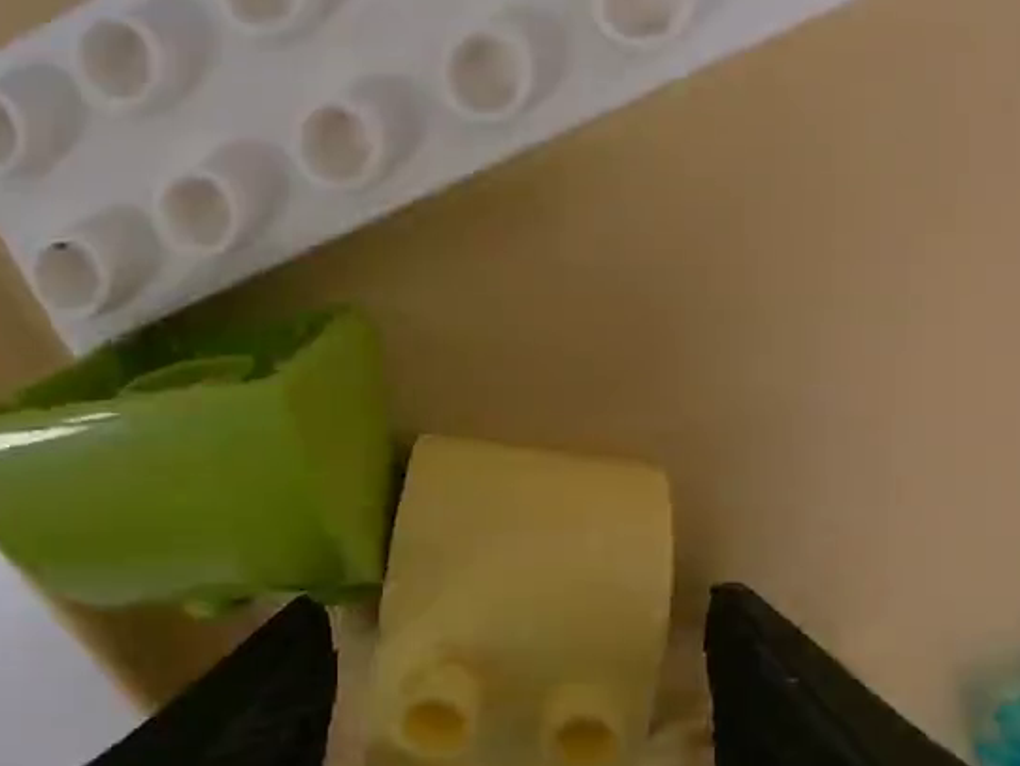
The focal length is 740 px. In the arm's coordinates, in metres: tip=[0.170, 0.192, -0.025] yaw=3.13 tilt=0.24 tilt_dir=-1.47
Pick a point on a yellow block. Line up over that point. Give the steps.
Yellow block: at (532, 534)
Going straight down, the gripper lands at: (523, 629)
Error right in the picture: about 0.002 m
Error up in the picture: about 0.019 m
Picture right, in the arm's axes = (cos(yaw), sin(yaw)) = (cos(3.13), sin(3.13)) = (-1.000, 0.012)
Picture up, in the arm's axes = (-sin(yaw), cos(yaw)) = (-0.012, -1.000)
Move = error right * picture right + error up * picture up = 0.002 * (-1.000, 0.012) + 0.019 * (-0.012, -1.000) = (-0.002, -0.019) m
Goal = tip + move = (0.170, 0.192) + (-0.002, -0.019) = (0.168, 0.173) m
Length of the move = sqrt((-0.002)^2 + (-0.019)^2) = 0.019 m
Lined up to begin with (within 0.02 m)? 0.019 < 0.02, so yes
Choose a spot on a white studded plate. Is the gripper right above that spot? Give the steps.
White studded plate: at (411, 72)
Going straight down, the gripper lands at: (523, 629)
Error right in the picture: about -0.011 m
Error up in the picture: about 0.067 m
Picture right, in the arm's axes = (cos(yaw), sin(yaw)) = (cos(3.13), sin(3.13)) = (-1.000, 0.012)
Picture up, in the arm's axes = (-sin(yaw), cos(yaw)) = (-0.012, -1.000)
Move = error right * picture right + error up * picture up = -0.011 * (-1.000, 0.012) + 0.067 * (-0.012, -1.000) = (0.010, -0.067) m
Goal = tip + move = (0.170, 0.192) + (0.010, -0.067) = (0.180, 0.125) m
Length of the move = sqrt(0.010^2 + (-0.067)^2) = 0.068 m
Lined up (within 0.02 m)? 0.068 >= 0.02, so no
